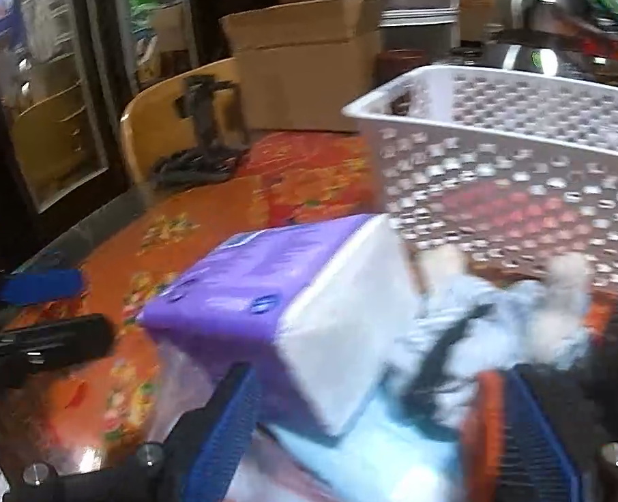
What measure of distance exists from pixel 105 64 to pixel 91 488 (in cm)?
96.0

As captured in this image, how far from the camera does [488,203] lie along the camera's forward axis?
26.1 centimetres

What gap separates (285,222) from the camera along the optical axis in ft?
1.402

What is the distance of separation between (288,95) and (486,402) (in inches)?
22.28

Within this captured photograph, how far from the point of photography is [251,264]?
0.207 metres

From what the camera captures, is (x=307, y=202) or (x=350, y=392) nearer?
(x=350, y=392)

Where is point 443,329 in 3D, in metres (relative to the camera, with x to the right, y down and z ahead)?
(0.063, 0.038, 0.189)

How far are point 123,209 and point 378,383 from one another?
0.452 metres

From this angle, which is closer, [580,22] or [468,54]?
[580,22]

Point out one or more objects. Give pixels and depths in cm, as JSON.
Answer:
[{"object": "white perforated plastic basket", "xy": [556, 185], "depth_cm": 22.1}]

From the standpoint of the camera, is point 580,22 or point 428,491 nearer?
point 428,491

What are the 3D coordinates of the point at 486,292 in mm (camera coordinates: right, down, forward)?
(99, 23, 220)

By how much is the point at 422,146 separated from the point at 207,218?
0.896 feet

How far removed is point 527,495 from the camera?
4.58 inches

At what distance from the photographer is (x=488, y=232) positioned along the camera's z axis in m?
0.276

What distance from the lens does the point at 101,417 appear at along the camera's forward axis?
0.255m

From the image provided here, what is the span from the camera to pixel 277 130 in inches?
26.28

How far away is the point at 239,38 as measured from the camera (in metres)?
0.586
